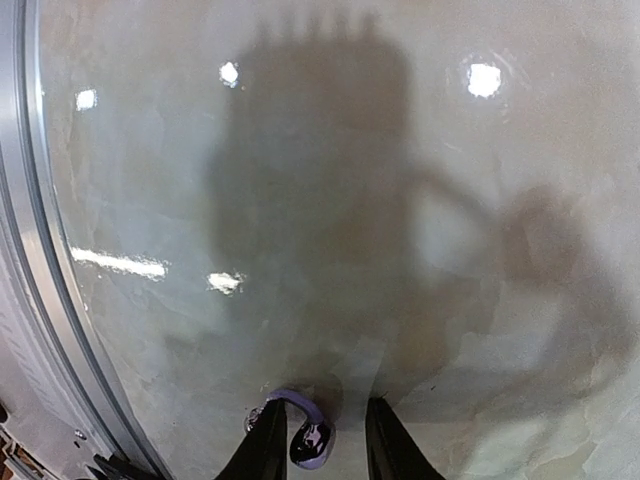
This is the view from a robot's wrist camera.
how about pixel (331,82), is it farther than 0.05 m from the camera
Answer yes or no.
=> yes
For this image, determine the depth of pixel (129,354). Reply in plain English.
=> I'd estimate 0.113 m.
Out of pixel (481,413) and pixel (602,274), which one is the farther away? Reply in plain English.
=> Pixel (481,413) is deeper.
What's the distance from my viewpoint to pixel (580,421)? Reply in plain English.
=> About 0.080 m from the camera.
